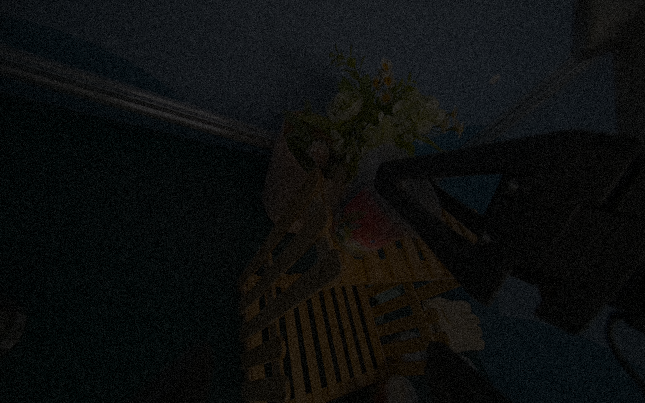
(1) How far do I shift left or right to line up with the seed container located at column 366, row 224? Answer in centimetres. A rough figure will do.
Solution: Right by 3 centimetres
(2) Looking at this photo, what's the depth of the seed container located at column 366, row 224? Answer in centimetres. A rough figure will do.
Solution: Approx. 16 centimetres
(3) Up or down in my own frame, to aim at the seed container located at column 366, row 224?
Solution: Up
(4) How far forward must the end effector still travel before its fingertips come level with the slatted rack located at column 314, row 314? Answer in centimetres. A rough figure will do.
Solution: Approx. 24 centimetres
